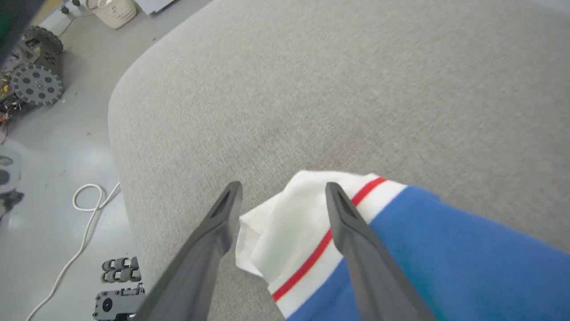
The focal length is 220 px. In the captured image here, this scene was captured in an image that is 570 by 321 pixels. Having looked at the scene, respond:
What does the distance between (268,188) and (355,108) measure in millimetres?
96

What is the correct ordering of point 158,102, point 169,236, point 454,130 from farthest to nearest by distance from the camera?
point 158,102
point 169,236
point 454,130

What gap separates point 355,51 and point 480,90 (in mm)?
105

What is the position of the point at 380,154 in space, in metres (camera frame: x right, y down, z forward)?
(0.070, -0.004, 0.156)

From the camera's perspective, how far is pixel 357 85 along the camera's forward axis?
18.8cm

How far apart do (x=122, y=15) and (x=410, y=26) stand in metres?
1.815

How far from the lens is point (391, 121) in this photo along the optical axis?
0.165 m

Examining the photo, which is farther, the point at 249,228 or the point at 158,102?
the point at 158,102

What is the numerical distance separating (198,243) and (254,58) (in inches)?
8.69

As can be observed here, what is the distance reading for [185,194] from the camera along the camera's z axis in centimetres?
20.6

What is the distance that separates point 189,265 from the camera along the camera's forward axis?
0.218 feet

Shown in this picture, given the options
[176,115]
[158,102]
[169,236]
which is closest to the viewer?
[169,236]

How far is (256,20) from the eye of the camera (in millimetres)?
278

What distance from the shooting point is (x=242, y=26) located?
28.3cm

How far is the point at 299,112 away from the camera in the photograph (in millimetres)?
193

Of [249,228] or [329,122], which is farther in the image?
[329,122]

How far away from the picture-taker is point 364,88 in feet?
0.605

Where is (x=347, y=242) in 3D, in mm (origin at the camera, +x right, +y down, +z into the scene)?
(24, 30, 80)

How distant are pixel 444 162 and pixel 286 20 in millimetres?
229

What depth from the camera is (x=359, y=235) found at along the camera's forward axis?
0.077 meters

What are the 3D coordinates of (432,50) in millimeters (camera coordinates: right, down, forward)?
(131, -95, 186)

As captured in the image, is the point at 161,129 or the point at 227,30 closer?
the point at 161,129

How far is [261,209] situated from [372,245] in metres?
0.090
